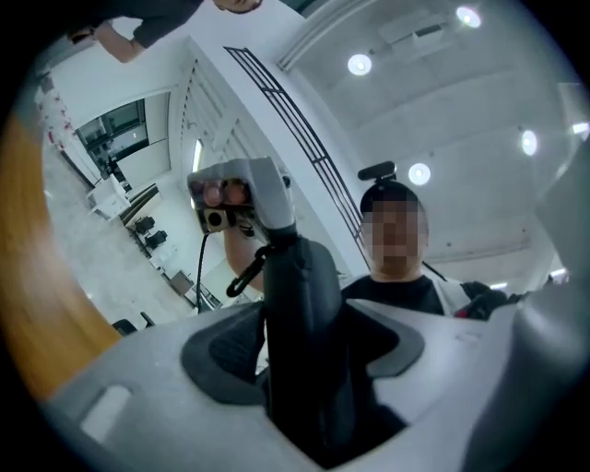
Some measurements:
<question>How much greater is the camera distance to pixel column 307, row 228 than to pixel column 249, row 343 in m? Tell me briefly.</question>
<answer>Depth difference is 1.83 m.</answer>
<question>How much greater is the camera distance to pixel column 348, row 122 than to pixel column 332, row 186 in m? Tell me briefly.</question>
<answer>Depth difference is 0.65 m.</answer>
<question>How much greater is the camera distance to pixel column 336, row 122 than to pixel column 319, row 294 in m? Tell me briefly.</question>
<answer>Depth difference is 2.63 m.</answer>
<question>Estimate the distance between the camera and pixel column 356, row 119. Answer in m. Tell me briefly.</question>
<answer>The camera is 2.51 m from pixel column 356, row 119.</answer>
